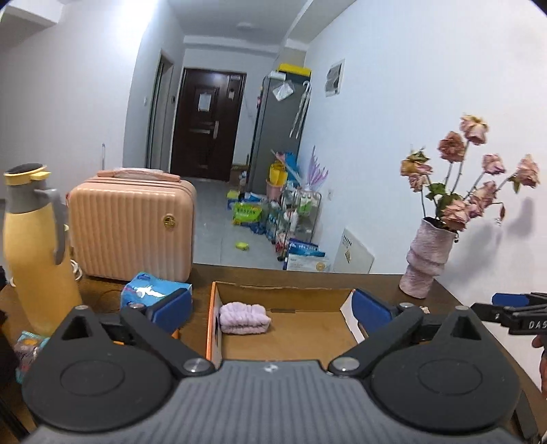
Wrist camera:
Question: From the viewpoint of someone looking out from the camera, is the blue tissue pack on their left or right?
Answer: Left.

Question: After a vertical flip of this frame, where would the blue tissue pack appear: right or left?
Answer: Left.

